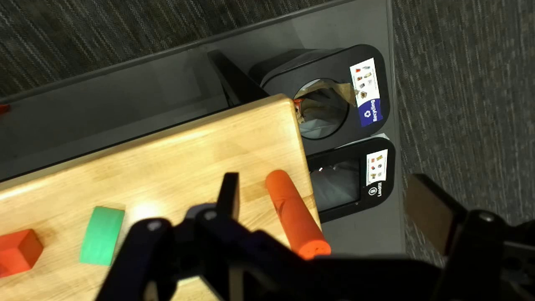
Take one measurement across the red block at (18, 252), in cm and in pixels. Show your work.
True size ≈ 5.0 cm
Edge pixels: (14, 232), (23, 271)
Apparent size = √((23 − 14)² + (271 − 232)²) = 40 px
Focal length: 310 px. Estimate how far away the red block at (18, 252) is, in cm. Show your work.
Depth = focal length × true size ÷ apparent size = 310 × 5.0 ÷ 40 = 38.8 cm
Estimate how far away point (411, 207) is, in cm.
15.5
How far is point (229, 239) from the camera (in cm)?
9.5
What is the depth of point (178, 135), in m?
0.40
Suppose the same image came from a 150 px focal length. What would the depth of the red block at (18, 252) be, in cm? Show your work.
Depth = focal length × true size ÷ apparent size = 150 × 5.0 ÷ 40 = 18.8 cm
